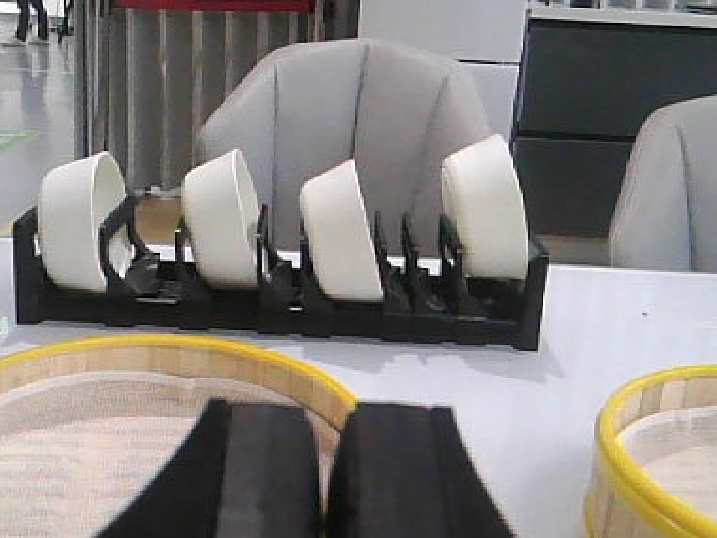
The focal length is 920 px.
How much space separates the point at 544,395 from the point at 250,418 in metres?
0.56

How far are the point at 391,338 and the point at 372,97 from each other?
953mm

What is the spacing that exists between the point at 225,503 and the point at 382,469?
0.02 metres

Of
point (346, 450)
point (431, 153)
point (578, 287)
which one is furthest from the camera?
point (431, 153)

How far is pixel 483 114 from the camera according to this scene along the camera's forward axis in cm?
152.1

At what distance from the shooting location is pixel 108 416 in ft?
1.69

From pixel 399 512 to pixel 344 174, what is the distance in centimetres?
63.4

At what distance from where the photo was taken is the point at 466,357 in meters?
0.70

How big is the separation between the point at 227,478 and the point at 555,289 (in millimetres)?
799

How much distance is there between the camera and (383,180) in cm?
158.1

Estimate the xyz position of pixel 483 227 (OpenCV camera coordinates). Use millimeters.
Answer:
(95, -32, 707)

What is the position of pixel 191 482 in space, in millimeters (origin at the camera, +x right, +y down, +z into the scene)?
(-17, 22, 94)

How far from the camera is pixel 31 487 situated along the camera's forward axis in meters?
0.45

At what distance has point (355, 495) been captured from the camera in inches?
3.73

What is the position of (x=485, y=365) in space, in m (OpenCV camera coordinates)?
(0.094, 0.071, 0.687)

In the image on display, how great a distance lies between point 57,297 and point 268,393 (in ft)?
0.86

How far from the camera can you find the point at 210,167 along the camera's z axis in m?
0.73

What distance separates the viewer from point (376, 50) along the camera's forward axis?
1616 mm

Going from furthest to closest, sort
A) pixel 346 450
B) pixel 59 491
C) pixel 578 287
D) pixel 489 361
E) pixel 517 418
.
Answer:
pixel 578 287 > pixel 489 361 > pixel 517 418 > pixel 59 491 > pixel 346 450

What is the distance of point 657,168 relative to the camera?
108.8 centimetres

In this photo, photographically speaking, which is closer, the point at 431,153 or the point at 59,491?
the point at 59,491

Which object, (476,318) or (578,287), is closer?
(476,318)
